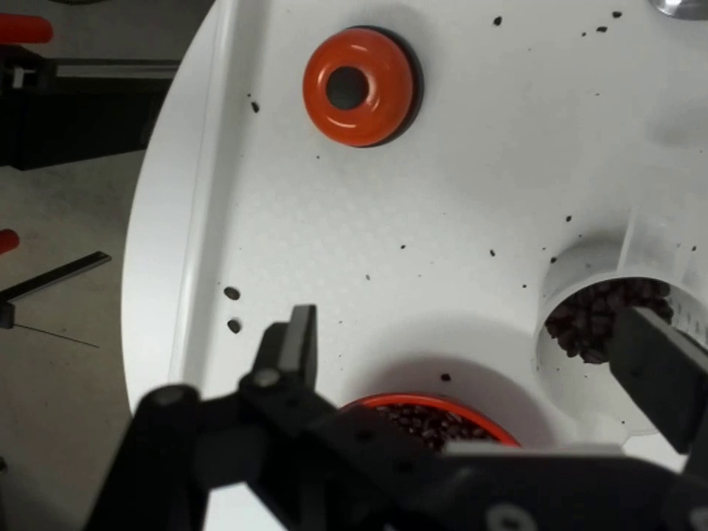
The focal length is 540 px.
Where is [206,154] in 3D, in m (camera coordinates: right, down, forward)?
(-0.095, -0.072, 0.352)

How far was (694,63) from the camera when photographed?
284 millimetres

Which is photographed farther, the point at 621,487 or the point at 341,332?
the point at 341,332

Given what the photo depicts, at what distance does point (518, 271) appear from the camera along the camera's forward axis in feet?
1.118

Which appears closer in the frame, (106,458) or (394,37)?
(394,37)

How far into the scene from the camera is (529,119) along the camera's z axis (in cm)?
31.3

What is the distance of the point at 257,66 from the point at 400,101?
105mm

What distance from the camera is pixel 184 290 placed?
1.271 ft

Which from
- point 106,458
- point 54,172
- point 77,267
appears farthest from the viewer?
point 106,458

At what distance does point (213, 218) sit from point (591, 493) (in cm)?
32.6

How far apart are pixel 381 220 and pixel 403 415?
5.35 inches

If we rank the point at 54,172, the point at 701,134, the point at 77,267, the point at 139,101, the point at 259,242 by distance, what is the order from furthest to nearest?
the point at 54,172 → the point at 139,101 → the point at 77,267 → the point at 259,242 → the point at 701,134

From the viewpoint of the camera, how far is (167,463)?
0.088 meters

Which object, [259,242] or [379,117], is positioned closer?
[379,117]

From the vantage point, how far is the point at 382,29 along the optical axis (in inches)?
12.66

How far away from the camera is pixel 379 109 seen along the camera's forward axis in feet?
0.987

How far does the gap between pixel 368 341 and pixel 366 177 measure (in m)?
0.117

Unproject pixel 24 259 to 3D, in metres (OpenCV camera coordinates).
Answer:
(-0.896, -0.017, 1.483)

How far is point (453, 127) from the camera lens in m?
0.326

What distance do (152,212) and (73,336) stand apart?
1302 mm

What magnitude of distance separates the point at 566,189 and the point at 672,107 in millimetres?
68

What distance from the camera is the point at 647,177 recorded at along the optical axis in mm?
305

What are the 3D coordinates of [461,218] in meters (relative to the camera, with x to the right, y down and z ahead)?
(0.068, -0.030, 0.341)
